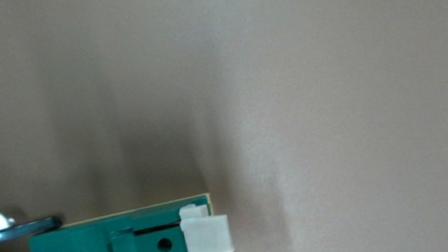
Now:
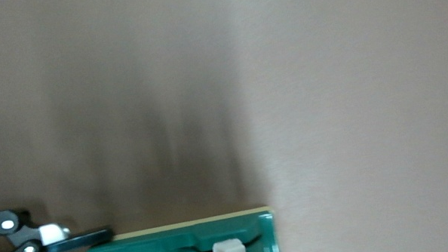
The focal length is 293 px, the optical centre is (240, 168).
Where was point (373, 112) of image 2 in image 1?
[305, 102]
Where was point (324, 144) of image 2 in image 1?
[260, 133]
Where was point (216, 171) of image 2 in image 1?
[158, 160]
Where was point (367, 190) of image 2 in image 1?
[302, 175]
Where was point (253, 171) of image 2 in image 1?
[193, 160]
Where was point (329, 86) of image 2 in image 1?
[264, 79]
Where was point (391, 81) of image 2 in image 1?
[320, 74]
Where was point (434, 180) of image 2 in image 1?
[364, 164]
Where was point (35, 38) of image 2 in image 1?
out of view
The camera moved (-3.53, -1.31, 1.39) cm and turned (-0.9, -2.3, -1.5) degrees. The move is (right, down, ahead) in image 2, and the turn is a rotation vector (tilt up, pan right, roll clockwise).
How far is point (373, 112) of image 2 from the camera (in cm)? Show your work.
In image 1: (305, 102)
Lens distortion: small
With the camera's turn undone = (305, 102) rotated by (0.9, 2.3, 1.5) degrees = (320, 98)
Parallax in x = 320 - 373 = -53 px
Pixels from centre = 320 - 240 = 80 px
Depth = (focal length * move right - pixels from centre * move ahead) / parallax = (293 * (-3.53) - 80 * 1.39) / (-53) = (-1034.29 - 111.2) / (-53) = -1145.49 / (-53) = 21.6 cm
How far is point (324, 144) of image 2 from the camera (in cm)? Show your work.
In image 1: (260, 133)
Lens distortion: small
With the camera's turn undone = (260, 133) rotated by (0.9, 2.3, 1.5) degrees = (273, 129)
Parallax in x = 273 - 324 = -51 px
Pixels from centre = 273 - 240 = 33 px
Depth = (focal length * move right - pixels from centre * move ahead) / parallax = (293 * (-3.53) - 33 * 1.39) / (-51) = (-1034.29 - 45.87) / (-51) = -1080.16 / (-51) = 21.2 cm
